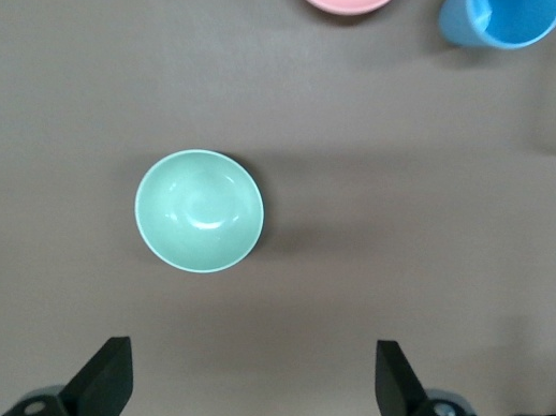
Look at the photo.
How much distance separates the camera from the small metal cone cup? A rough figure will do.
I can't tell, because I don't see any small metal cone cup.
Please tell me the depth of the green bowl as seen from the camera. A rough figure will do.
Roughly 483 mm.
